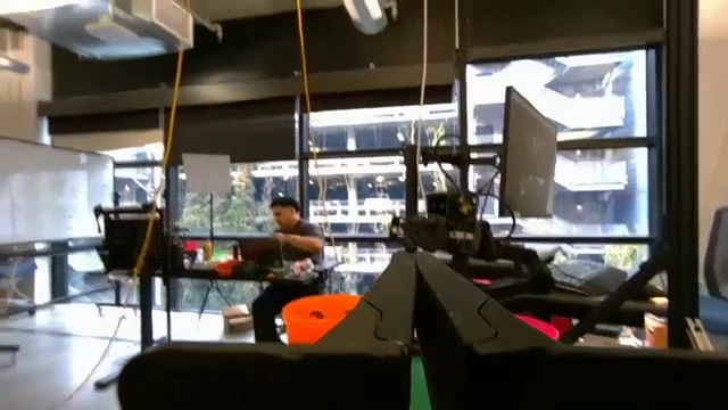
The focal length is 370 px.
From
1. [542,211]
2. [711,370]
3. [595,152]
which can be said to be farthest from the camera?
[595,152]

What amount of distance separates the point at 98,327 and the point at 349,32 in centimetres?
365.5

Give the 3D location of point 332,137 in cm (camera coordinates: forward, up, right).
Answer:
(367.7, 71.3, -34.4)

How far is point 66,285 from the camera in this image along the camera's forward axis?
3.882 meters

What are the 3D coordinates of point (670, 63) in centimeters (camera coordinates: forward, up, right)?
(63.5, 25.4, 52.8)

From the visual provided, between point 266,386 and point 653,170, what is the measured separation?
3.928 meters

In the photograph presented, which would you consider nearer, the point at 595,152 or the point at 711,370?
the point at 711,370

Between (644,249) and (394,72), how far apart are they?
8.855 feet

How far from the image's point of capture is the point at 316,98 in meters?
3.681

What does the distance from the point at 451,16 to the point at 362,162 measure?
154.6cm

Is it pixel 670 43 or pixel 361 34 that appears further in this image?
pixel 361 34

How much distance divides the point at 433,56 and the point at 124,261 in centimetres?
294.7

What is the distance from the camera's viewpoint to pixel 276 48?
3.614m

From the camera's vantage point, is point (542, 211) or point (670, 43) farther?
point (542, 211)

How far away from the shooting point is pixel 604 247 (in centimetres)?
320.7

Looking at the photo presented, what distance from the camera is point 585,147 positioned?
3.218 m

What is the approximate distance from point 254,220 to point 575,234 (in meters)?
3.067

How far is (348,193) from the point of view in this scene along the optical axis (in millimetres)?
3668

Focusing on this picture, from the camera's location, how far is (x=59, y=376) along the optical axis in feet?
8.306

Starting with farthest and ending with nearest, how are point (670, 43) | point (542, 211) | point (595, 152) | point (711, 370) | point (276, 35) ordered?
1. point (276, 35)
2. point (595, 152)
3. point (542, 211)
4. point (670, 43)
5. point (711, 370)

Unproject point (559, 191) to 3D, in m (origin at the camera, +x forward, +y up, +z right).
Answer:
(3.288, 0.152, 1.721)

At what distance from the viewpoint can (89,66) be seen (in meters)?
3.954

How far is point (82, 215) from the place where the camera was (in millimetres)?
3725
